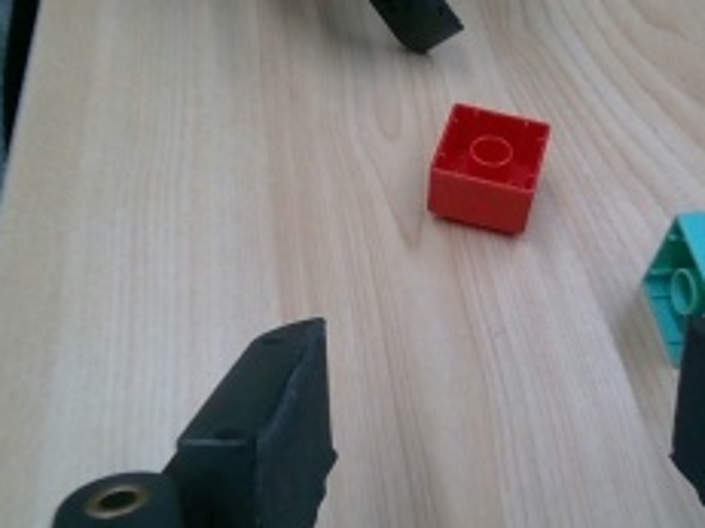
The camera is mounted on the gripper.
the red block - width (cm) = 3.1
